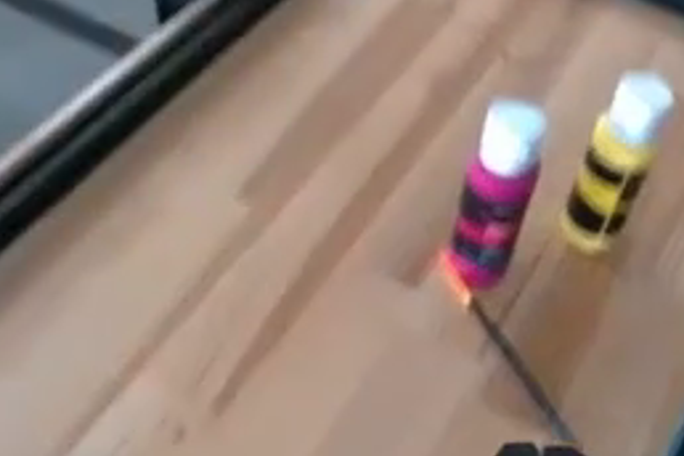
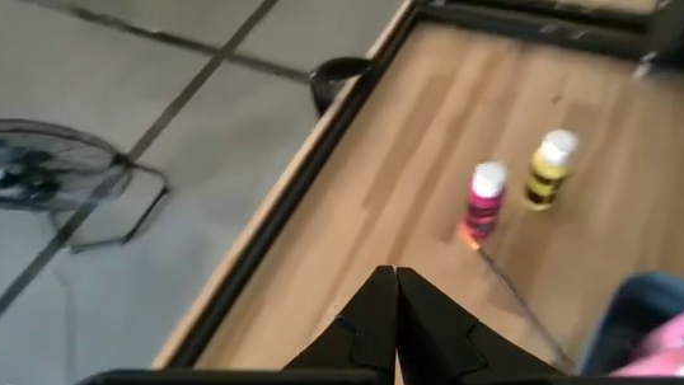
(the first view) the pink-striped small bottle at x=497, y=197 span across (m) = 0.031
